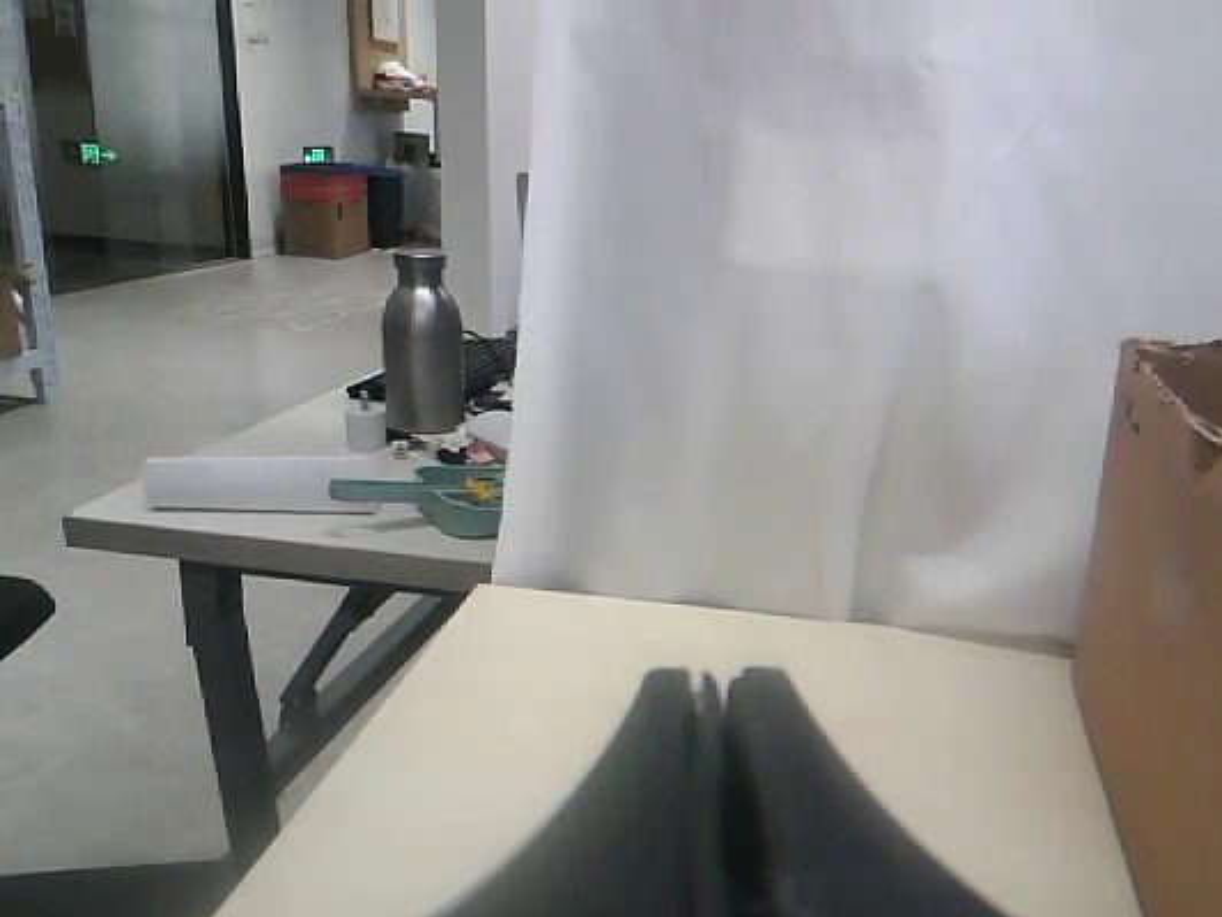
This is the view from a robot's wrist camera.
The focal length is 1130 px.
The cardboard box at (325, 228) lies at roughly 5537 mm from the camera.
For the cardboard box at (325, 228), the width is 275 mm.
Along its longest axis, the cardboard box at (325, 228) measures 386 mm.
